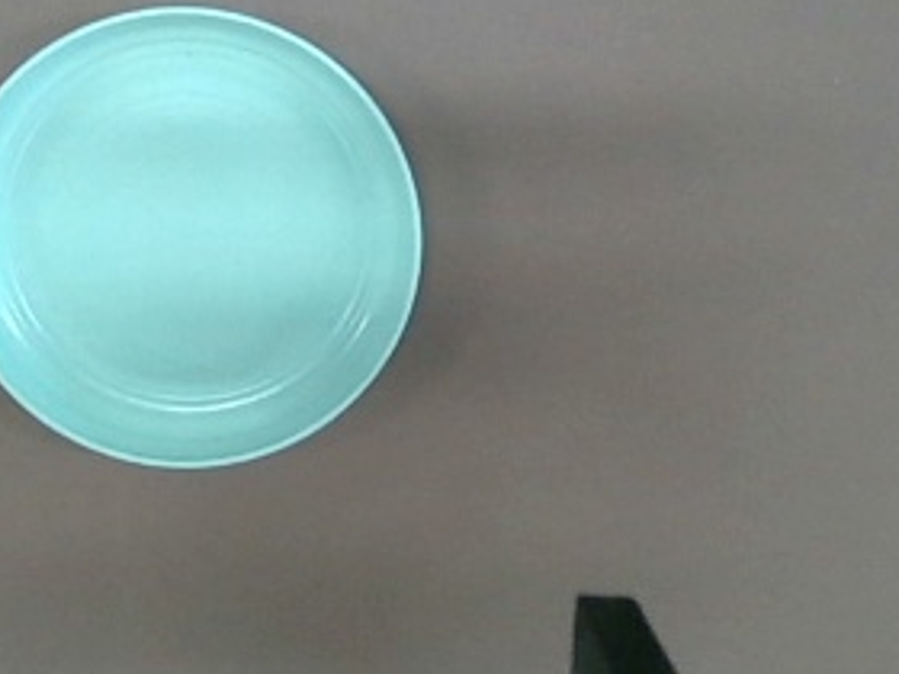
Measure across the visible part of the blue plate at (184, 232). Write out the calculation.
Physical size ≈ 19.8 cm
Opposite edges: (183, 8), (183, 466)
Size in pixels = 466 − 8 = 458 px
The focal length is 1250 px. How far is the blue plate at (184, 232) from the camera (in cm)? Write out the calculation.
Distance = focal length × physical size ÷ size in pixels = 1250 × 19.8 ÷ 458 = 54.0 cm
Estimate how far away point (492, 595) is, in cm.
57.6
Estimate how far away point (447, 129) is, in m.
0.534
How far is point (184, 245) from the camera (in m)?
0.540
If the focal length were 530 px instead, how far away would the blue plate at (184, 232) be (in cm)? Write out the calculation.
Distance = focal length × physical size ÷ size in pixels = 530 × 19.8 ÷ 458 = 22.9 cm
